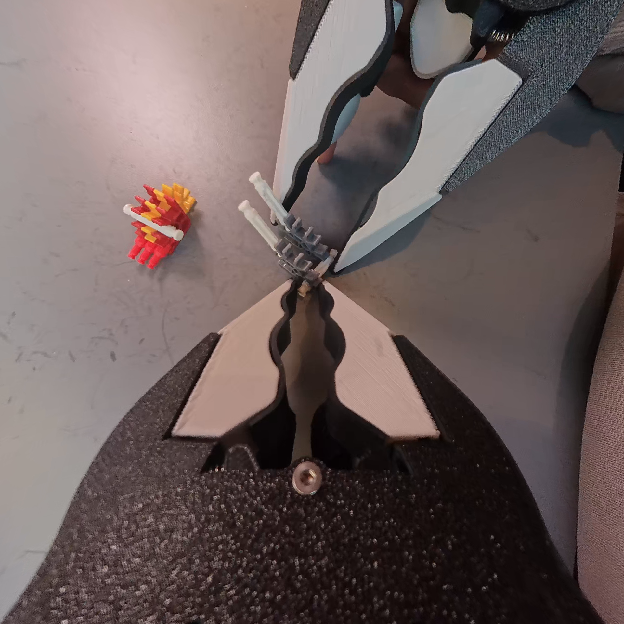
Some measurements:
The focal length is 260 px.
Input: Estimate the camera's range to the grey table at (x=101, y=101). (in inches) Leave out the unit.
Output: 6.8
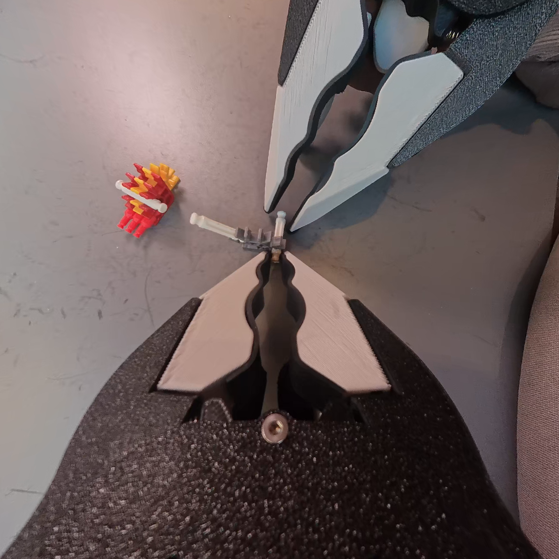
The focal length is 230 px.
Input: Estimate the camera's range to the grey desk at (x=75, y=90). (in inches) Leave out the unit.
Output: 7.0
